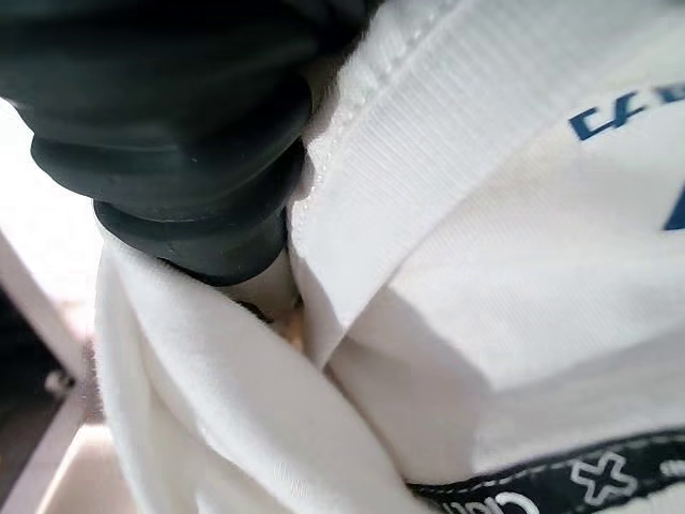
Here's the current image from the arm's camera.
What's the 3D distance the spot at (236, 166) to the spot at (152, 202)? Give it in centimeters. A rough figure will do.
Approx. 2 cm.

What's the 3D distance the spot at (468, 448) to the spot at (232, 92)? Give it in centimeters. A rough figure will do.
Approx. 10 cm.

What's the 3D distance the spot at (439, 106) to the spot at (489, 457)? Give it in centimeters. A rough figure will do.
Approx. 8 cm.

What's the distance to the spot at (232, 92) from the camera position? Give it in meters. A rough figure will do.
Approx. 0.05 m.

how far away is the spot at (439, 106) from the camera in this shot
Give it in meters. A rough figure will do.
Approx. 0.06 m.

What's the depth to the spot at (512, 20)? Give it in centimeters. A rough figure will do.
Approx. 6 cm.

